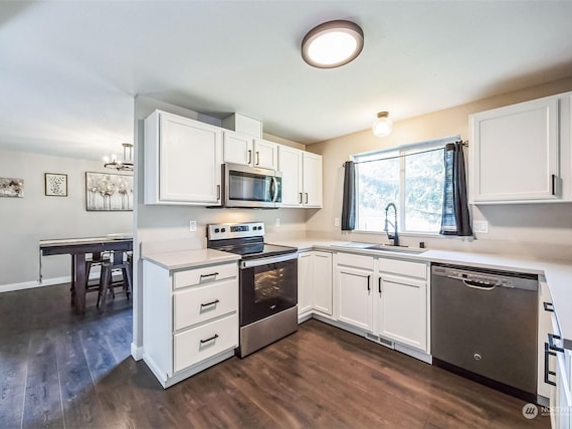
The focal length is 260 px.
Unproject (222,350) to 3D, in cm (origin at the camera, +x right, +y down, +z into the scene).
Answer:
(-53, 113, 216)

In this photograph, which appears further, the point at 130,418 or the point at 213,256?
the point at 213,256

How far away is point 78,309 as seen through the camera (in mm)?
3300

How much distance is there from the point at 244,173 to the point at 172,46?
4.11 feet

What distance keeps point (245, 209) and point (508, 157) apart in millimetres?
2495

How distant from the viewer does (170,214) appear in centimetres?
244

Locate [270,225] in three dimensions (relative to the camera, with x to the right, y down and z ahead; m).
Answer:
(-0.21, 0.15, 3.47)

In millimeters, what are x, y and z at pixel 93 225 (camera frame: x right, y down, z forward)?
(-3768, 217, 4962)

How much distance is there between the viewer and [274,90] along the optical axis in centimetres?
229

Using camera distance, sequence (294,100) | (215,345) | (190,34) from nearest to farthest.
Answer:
(190,34)
(215,345)
(294,100)

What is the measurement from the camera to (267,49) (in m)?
1.71

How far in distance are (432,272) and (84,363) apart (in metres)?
3.04

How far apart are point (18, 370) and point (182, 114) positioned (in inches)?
102

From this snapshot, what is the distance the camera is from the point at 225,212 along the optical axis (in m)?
2.91

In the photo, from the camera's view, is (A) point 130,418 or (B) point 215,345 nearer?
(A) point 130,418

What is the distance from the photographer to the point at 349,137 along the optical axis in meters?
3.51

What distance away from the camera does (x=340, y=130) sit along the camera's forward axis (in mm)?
3352

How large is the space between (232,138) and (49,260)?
443cm

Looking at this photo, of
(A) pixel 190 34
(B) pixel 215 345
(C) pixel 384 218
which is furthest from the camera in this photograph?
(C) pixel 384 218

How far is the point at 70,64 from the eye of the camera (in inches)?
71.7

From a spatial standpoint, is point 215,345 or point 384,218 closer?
point 215,345

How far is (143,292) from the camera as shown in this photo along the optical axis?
2.28 metres

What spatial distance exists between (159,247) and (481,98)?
10.8 feet
